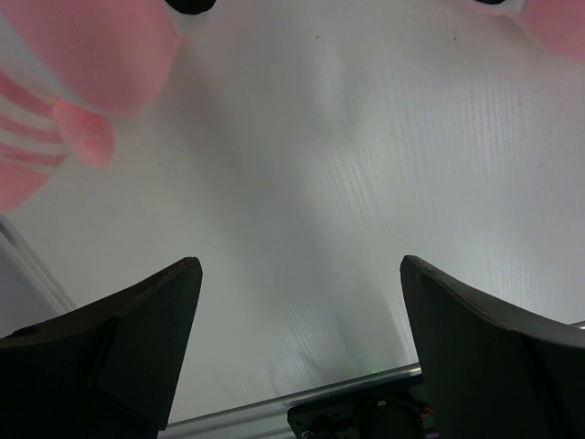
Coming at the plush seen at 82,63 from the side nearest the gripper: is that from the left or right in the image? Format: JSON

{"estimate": "right"}

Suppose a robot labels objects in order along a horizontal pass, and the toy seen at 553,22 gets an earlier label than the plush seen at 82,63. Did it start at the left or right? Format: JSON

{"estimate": "right"}

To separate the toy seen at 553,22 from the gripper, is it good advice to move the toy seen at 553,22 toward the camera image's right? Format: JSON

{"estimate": "yes"}

